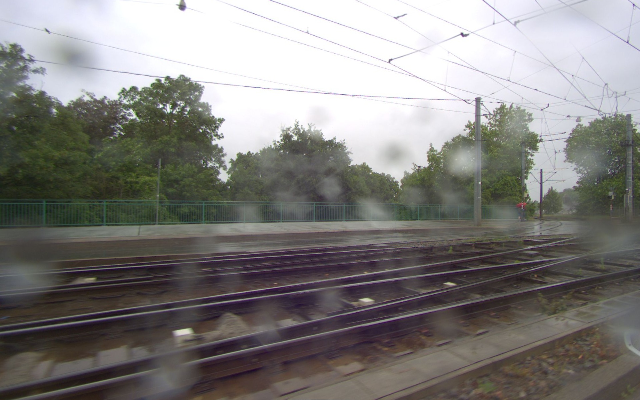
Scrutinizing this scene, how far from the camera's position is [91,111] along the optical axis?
3014 cm

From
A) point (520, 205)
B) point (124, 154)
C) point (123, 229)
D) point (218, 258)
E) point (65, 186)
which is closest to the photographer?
point (218, 258)

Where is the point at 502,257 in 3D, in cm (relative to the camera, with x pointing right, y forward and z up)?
(494, 899, -144)

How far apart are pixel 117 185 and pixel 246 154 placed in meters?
46.5

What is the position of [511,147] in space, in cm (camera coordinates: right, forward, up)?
(2250, 3906, 626)

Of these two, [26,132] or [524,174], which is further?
[524,174]

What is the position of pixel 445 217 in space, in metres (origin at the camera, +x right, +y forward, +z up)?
(10.74, 28.60, -1.27)

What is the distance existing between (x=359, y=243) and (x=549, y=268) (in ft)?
16.2

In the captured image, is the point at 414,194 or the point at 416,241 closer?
the point at 416,241

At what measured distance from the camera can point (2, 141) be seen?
15184mm

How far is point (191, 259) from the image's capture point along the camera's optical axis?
24.0ft

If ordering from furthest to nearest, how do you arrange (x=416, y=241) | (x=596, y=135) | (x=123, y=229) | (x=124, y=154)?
1. (x=596, y=135)
2. (x=124, y=154)
3. (x=123, y=229)
4. (x=416, y=241)

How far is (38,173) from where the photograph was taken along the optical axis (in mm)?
15365

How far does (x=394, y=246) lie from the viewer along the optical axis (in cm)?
981

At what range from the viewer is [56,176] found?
1607 centimetres

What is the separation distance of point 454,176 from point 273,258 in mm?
24958

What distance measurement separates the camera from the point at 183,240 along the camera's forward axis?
11.9m

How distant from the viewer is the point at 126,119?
2944 centimetres

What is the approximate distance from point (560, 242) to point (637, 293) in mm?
8505

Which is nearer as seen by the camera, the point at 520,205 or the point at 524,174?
the point at 520,205

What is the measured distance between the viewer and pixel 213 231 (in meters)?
15.5

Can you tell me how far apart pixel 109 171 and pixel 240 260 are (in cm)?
2258

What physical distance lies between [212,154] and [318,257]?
2846cm
